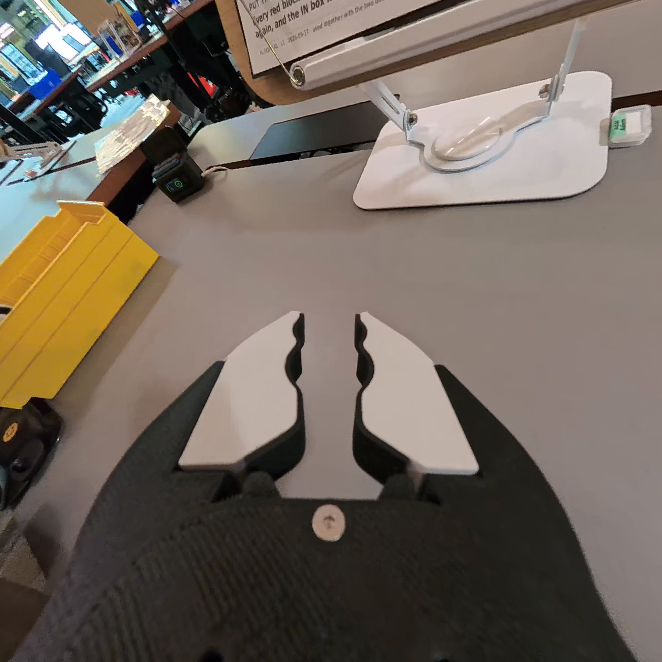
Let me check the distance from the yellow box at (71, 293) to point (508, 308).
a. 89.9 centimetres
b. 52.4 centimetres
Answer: b. 52.4 centimetres
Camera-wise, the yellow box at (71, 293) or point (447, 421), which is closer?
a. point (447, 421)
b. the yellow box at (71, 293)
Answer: a. point (447, 421)
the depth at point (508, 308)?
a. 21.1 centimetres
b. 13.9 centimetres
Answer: a. 21.1 centimetres
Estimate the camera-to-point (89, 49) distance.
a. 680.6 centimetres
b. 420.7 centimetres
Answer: b. 420.7 centimetres
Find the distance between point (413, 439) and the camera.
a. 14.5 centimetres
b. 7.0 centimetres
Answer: b. 7.0 centimetres
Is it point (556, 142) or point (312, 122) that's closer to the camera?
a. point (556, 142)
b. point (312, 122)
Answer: a. point (556, 142)
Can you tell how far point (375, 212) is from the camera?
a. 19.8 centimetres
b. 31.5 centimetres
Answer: b. 31.5 centimetres
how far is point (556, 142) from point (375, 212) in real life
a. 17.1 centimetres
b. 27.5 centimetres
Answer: a. 17.1 centimetres
